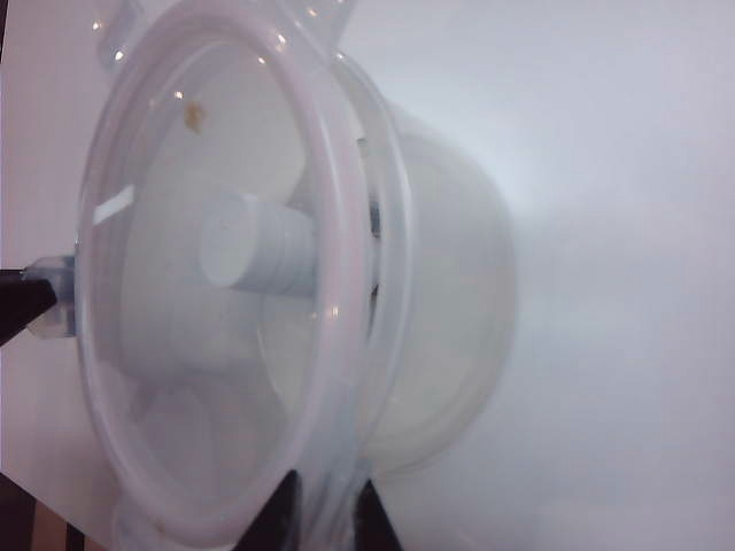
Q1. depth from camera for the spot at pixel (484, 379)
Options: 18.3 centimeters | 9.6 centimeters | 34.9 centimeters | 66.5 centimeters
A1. 18.3 centimeters

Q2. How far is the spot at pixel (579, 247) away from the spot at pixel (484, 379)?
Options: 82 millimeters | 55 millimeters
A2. 55 millimeters

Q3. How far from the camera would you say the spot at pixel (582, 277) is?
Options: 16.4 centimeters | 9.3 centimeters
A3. 16.4 centimeters

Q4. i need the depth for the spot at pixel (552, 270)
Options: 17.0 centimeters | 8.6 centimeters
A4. 17.0 centimeters

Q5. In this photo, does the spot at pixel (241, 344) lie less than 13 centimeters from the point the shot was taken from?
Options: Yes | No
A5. No

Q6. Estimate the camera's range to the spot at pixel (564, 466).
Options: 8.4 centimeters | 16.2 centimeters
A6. 16.2 centimeters

